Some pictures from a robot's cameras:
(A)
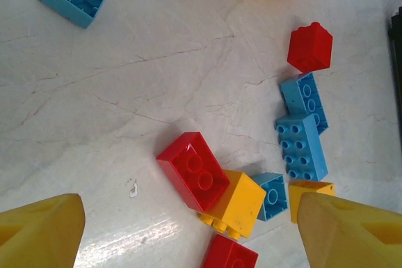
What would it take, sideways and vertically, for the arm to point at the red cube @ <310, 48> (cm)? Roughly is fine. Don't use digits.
Right thirteen centimetres, up zero centimetres.
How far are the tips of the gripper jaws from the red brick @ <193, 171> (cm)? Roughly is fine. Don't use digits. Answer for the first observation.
Ten centimetres.
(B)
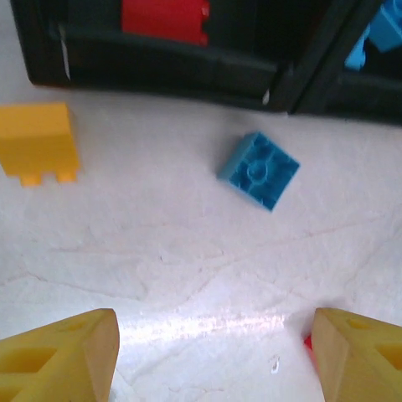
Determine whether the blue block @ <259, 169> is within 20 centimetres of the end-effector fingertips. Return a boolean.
True
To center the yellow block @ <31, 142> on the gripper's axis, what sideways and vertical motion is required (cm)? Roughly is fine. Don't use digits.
Left eight centimetres, up three centimetres.
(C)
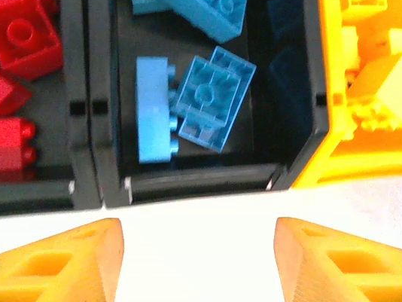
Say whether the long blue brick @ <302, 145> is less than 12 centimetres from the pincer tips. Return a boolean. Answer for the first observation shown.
False
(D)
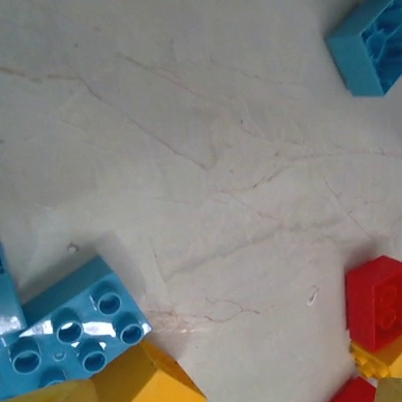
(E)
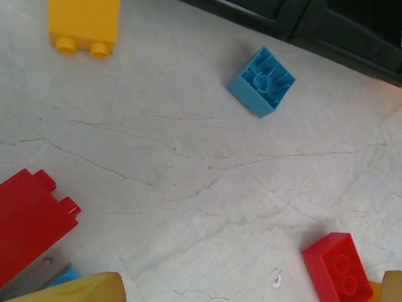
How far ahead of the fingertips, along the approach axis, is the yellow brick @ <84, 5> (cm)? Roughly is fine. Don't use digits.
Eleven centimetres.
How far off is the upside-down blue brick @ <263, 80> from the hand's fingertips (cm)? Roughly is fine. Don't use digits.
Sixteen centimetres.
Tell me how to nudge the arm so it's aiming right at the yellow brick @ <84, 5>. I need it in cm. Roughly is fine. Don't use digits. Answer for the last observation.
Left eight centimetres, up seven centimetres.
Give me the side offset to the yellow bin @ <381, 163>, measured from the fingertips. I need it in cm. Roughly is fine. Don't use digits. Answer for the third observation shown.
Right thirteen centimetres.
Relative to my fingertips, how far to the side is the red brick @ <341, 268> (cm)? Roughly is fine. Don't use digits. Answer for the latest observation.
Right six centimetres.
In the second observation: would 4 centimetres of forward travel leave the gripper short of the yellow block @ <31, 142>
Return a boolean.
True
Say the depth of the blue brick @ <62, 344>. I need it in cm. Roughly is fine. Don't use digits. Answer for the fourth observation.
Fourteen centimetres.
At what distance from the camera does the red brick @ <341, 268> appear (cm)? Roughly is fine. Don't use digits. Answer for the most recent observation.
Twenty-three centimetres.
